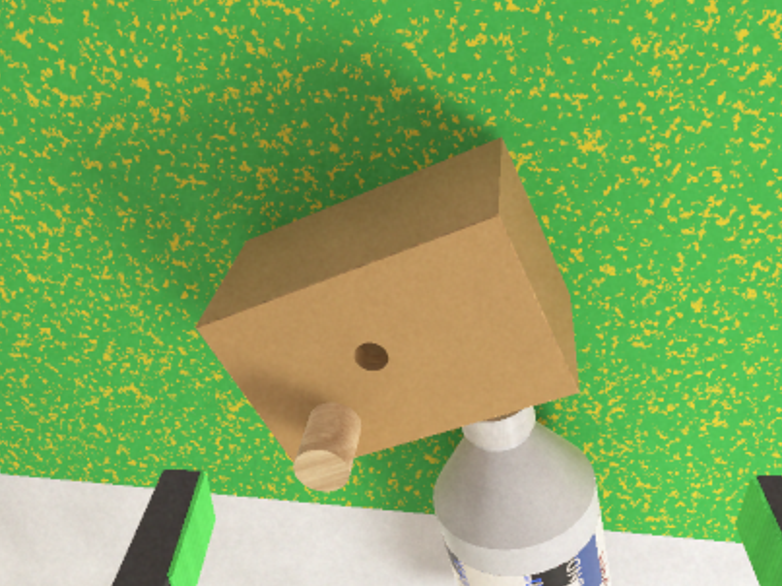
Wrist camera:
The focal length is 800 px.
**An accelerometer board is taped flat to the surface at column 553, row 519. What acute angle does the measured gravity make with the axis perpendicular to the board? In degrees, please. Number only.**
47

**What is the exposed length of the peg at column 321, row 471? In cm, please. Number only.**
2.5

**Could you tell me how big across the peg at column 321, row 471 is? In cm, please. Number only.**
1.9

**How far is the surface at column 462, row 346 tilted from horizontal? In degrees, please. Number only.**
0

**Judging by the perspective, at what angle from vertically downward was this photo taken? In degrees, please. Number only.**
33

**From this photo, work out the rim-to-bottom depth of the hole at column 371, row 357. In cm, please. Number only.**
0.9

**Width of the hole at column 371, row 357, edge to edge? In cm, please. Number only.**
1.2

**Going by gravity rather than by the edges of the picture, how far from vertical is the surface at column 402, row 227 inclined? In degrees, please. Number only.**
0

